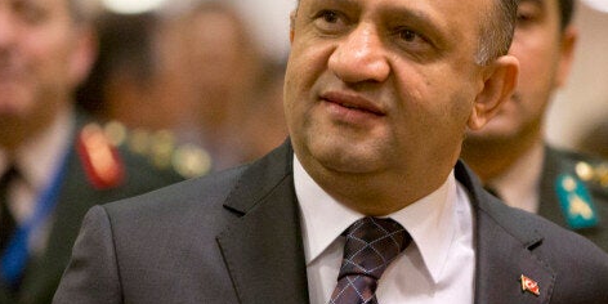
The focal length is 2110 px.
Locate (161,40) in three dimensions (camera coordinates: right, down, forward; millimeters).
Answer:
(-561, -439, 8328)

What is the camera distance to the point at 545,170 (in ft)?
17.2

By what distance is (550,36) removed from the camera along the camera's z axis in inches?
201

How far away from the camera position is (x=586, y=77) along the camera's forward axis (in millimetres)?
13199

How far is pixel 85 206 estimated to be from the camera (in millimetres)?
5529

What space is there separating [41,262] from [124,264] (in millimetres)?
2020

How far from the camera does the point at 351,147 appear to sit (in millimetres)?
3385

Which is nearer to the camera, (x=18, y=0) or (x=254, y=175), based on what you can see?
(x=254, y=175)

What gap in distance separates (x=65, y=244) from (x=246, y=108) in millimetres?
2736

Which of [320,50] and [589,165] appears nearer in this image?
[320,50]

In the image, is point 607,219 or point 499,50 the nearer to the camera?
point 499,50

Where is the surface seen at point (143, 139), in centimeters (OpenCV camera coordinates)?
(-47, -4, 625)

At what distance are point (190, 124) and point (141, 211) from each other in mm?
4776

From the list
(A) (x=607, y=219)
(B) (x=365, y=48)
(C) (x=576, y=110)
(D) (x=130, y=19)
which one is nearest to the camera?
(B) (x=365, y=48)

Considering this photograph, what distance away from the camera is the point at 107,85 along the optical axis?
7.84 metres

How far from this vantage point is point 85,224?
3438 millimetres

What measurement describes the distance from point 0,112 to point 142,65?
2380 mm

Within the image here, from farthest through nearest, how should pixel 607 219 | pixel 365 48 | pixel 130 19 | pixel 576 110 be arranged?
pixel 576 110, pixel 130 19, pixel 607 219, pixel 365 48

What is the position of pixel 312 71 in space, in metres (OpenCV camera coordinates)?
(0.01, -0.13, 3.48)

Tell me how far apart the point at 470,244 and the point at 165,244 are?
0.65 m

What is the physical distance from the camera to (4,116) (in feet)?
18.6

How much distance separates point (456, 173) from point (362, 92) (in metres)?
0.71

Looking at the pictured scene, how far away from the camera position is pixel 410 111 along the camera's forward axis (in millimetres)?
3469
